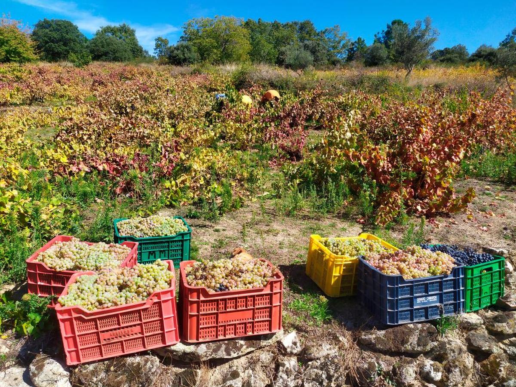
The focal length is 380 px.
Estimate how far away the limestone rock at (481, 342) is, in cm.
349.2
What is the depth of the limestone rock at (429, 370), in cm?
332.0
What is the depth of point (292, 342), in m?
3.22
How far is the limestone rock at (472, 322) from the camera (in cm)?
354.3
